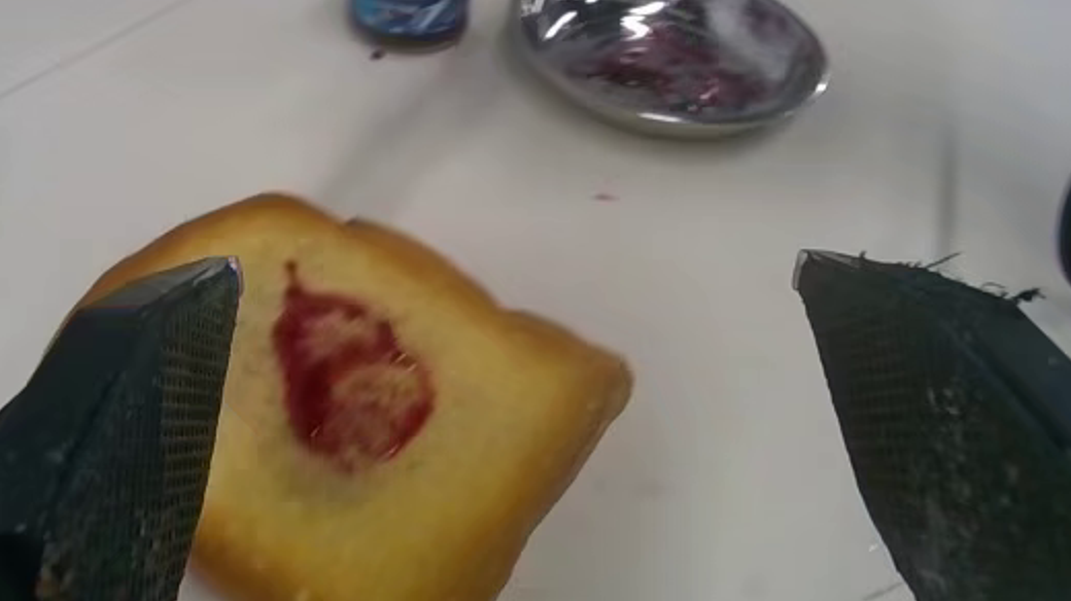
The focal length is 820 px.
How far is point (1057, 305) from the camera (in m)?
0.287
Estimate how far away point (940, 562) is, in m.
0.074
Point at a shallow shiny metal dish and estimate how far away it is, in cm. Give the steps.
Location: (672, 42)
Endpoints: (513, 48), (822, 48)
Size in the image = 822 - 513 = 309 px
Physical size ≈ 13.5 cm
Distance from the camera = focal length × physical size / size in the image = 820 × 13.5 / 309 = 35.8 cm
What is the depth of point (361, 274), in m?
0.239
